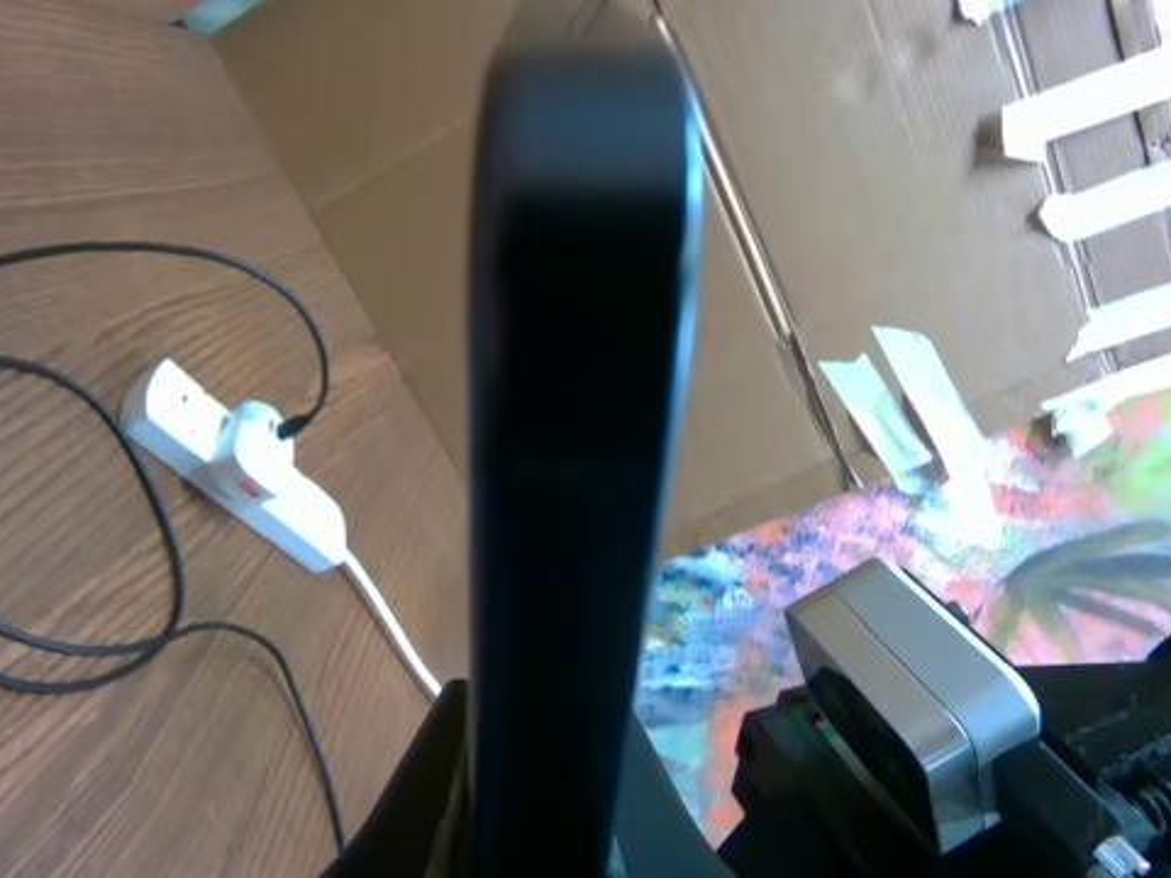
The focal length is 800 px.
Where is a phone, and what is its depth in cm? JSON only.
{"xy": [586, 418], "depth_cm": 4.4}
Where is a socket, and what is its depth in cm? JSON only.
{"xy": [247, 464], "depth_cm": 51.7}
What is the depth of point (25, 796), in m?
0.347
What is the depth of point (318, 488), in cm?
63.4
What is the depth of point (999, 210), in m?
0.875
